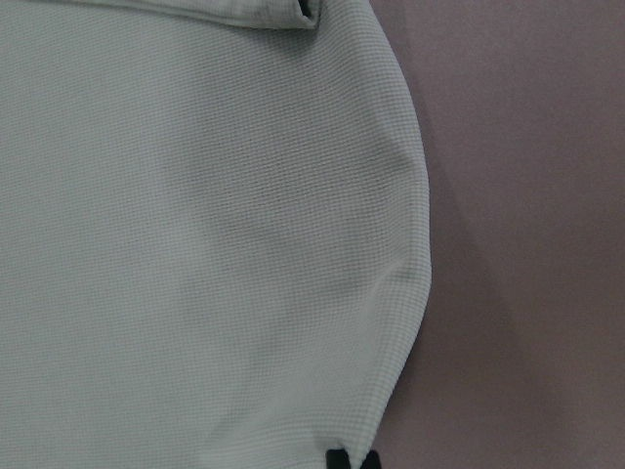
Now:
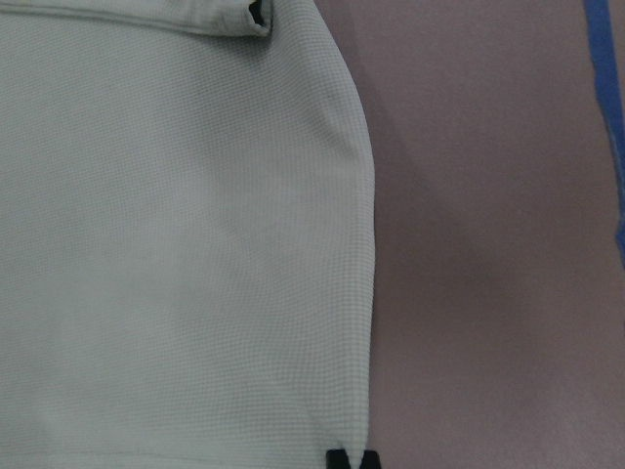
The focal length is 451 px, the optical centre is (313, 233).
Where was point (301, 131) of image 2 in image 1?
[346, 134]
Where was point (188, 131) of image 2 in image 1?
[219, 130]
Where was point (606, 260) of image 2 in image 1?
out of view
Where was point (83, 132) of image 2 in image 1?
[102, 126]
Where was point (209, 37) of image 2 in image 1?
[249, 30]
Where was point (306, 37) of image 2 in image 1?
[359, 32]
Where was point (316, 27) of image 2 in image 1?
[371, 22]
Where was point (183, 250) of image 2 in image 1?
[204, 261]
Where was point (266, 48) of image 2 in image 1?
[310, 43]
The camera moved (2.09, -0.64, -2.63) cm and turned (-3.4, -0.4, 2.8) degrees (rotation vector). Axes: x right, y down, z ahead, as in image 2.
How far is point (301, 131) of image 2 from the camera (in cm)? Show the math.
In image 1: (346, 134)
Lens distortion: small
With the camera's turn undone = (346, 134) rotated by (3.4, 0.4, -2.8) degrees = (344, 104)
Parallax in x = 344 - 301 = 43 px
Pixels from centre = 344 - 313 = 31 px
Depth = (focal length × move right - pixels from centre × move ahead) / parallax = (451 × 2.09 - 31 × (-2.63)) / 43 = (942.59 - (-81.53)) / 43 = 1024.12 / 43 = 23.8 cm
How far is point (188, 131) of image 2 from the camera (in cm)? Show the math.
In image 1: (219, 130)
Lens distortion: small
With the camera's turn undone = (219, 130) rotated by (3.4, 0.4, -2.8) degrees = (215, 106)
Parallax in x = 215 - 188 = 27 px
Pixels from centre = 215 - 313 = -98 px
Depth = (focal length × move right - pixels from centre × move ahead) / parallax = (451 × 2.09 - (-98) × (-2.63)) / 27 = (942.59 - 257.74) / 27 = 684.85 / 27 = 25.4 cm
